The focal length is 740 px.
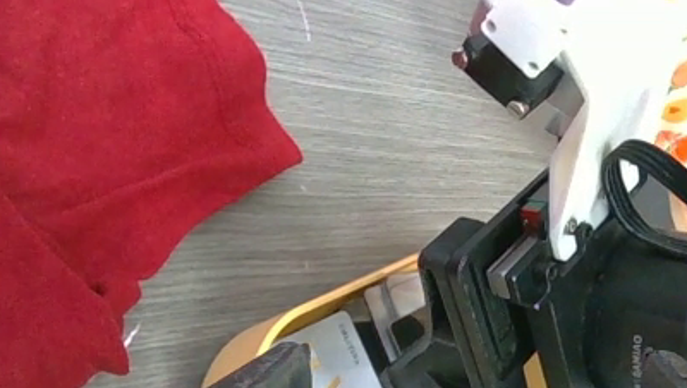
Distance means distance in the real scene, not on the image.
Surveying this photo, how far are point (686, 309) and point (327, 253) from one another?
0.589ft

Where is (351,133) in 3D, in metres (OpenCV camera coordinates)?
(0.005, -0.029, 0.374)

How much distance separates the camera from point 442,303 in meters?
0.221

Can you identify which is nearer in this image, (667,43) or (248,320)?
(667,43)

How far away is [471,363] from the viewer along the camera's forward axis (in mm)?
216

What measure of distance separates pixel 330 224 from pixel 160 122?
8.6 cm

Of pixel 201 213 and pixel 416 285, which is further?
pixel 416 285

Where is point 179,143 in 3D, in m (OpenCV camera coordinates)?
(-0.060, -0.018, 0.303)

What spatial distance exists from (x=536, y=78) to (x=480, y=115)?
0.892ft

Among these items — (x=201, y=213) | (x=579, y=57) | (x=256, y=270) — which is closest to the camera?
(x=579, y=57)

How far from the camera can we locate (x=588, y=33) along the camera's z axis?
181mm

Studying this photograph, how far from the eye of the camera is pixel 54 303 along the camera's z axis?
0.233 meters

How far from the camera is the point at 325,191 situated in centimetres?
35.0

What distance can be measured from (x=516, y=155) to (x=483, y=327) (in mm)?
269

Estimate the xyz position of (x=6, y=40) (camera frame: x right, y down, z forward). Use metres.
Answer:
(-0.110, -0.050, 0.278)

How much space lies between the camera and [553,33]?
0.580ft

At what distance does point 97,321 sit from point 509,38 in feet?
0.476

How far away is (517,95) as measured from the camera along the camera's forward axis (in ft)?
0.616

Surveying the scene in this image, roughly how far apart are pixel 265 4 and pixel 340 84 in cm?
5.0

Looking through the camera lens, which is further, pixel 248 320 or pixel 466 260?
pixel 248 320

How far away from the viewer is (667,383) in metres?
0.114

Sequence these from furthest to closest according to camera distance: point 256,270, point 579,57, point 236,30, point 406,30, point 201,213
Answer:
1. point 406,30
2. point 236,30
3. point 256,270
4. point 201,213
5. point 579,57

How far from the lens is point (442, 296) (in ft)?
0.687
